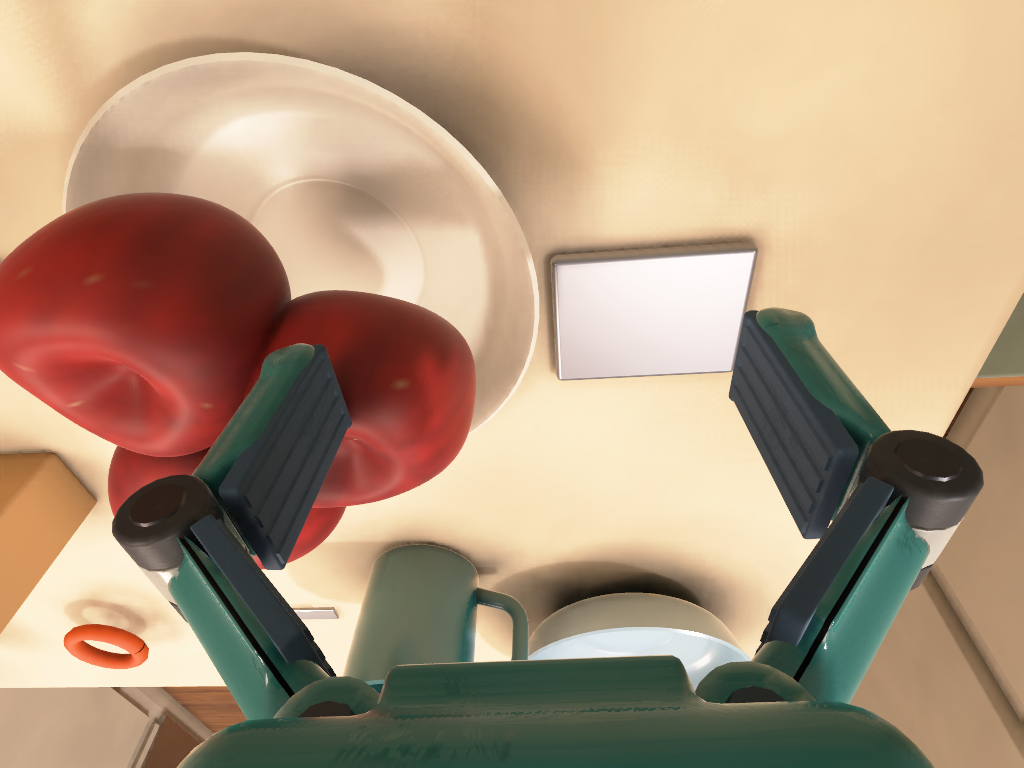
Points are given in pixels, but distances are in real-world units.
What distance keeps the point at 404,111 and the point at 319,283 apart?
10.8cm

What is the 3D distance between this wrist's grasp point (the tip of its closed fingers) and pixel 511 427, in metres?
0.19

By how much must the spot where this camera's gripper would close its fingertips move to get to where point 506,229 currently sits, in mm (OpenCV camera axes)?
(-6, -52, 70)

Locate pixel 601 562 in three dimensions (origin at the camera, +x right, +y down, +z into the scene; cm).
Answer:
(6.5, 12.9, 41.2)

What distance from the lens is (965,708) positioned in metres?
1.29

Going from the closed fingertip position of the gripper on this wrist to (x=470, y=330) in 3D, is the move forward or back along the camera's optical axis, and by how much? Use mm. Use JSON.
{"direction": "forward", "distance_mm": 129}

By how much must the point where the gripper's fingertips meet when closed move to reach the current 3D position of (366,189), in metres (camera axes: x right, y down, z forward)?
(-0.064, -0.075, 0.095)

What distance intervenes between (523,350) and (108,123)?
0.16 meters

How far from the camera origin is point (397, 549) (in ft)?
1.31

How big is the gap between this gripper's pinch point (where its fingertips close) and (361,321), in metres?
0.05

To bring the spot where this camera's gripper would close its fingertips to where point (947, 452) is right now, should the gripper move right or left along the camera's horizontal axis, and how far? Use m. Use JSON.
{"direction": "right", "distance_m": 0.063}

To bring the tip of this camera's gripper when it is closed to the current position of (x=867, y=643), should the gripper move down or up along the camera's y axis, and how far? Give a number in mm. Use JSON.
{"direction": "down", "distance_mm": 39}

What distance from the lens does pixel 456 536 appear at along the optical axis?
1.301 ft

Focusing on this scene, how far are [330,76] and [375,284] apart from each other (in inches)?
4.01

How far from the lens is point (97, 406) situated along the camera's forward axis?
15.2cm

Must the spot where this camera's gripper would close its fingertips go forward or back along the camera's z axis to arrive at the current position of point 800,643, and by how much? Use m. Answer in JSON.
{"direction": "back", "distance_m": 0.063}

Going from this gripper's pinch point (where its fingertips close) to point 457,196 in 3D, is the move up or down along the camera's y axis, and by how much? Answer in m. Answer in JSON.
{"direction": "up", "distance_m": 0.070}

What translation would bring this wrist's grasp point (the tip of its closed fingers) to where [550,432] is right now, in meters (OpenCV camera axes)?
(0.018, 0.032, 0.192)

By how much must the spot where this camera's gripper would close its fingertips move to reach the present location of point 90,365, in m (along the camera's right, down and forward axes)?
(-0.112, -0.001, 0.009)

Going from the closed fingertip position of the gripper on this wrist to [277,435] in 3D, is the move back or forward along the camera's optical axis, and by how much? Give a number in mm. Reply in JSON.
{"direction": "back", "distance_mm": 27}
